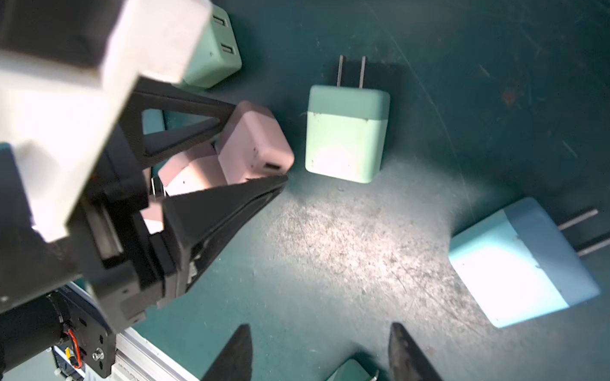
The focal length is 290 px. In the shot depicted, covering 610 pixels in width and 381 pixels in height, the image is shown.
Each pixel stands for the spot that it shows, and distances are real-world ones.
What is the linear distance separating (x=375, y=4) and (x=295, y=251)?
0.153 meters

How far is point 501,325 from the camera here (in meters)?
0.136

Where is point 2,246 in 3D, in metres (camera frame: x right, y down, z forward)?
(-0.098, 0.017, 0.097)

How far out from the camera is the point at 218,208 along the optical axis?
13.9 cm

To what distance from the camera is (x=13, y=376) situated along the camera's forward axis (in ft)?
1.654

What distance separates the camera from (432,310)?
0.568 feet

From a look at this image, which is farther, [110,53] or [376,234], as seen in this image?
[376,234]

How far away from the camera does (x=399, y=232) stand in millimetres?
174

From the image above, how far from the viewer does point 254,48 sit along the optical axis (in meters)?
0.196

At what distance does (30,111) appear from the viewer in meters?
0.088

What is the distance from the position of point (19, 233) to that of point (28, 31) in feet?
0.216

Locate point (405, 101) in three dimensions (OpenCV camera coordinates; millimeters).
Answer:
(57, -47, 160)

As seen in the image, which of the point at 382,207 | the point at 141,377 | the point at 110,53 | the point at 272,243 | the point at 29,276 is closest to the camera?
the point at 110,53

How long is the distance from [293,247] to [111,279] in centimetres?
11.7

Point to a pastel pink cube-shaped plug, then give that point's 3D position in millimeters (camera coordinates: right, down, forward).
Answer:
(251, 139), at (-31, -29, 173)

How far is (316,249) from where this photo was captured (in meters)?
0.201

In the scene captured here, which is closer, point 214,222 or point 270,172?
point 214,222

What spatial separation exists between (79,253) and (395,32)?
0.174m
